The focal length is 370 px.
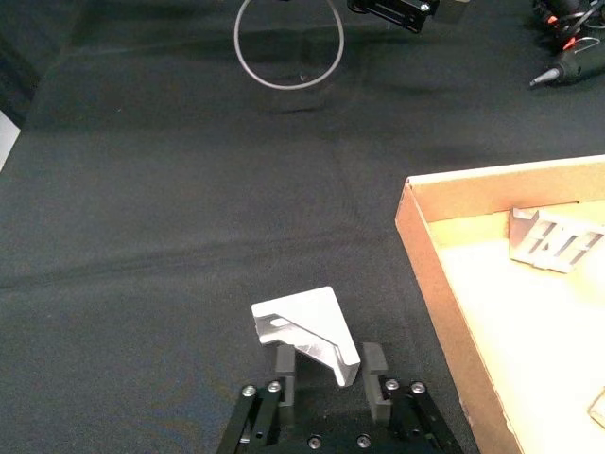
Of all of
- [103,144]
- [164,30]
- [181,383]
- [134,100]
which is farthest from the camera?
[164,30]

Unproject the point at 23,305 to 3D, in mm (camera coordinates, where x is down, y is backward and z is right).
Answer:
(44, -209, -158)

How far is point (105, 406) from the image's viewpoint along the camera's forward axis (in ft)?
0.585

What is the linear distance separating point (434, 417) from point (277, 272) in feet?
0.396

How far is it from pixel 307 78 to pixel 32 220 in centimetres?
24.6

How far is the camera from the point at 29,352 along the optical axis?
19.4 centimetres

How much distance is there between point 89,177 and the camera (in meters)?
0.268

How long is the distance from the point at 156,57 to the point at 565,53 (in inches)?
15.03

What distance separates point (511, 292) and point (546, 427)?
70 millimetres

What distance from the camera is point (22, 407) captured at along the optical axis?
17.8cm

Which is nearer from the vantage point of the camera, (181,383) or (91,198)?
(181,383)

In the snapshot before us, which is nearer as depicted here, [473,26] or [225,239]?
[225,239]

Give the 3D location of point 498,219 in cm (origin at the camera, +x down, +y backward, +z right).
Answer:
(-0.5, -24.6, 13.1)

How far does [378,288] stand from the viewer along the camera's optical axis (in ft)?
0.710

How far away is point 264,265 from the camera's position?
8.86 inches

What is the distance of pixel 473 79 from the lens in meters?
0.346

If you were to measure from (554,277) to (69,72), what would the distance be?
0.430 meters

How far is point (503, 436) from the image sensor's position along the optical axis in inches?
5.73

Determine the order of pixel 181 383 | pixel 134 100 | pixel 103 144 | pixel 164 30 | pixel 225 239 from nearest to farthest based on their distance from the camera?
pixel 181 383 → pixel 225 239 → pixel 103 144 → pixel 134 100 → pixel 164 30

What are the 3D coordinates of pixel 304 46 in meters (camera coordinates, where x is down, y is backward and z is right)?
(-0.181, -0.371, 0.003)

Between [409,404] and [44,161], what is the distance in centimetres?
29.6

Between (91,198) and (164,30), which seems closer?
(91,198)

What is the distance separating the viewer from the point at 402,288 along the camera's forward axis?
8.53 inches
